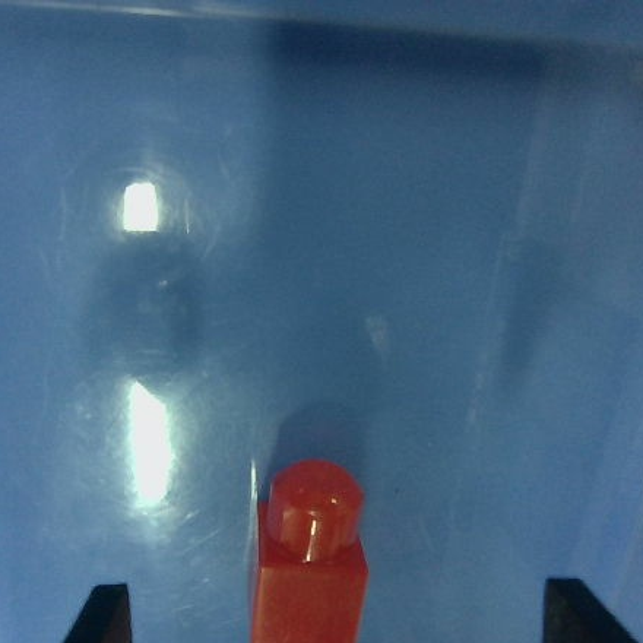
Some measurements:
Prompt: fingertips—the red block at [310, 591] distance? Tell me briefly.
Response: Distance from the fingertips to the red block at [310, 591]: 3.0cm.

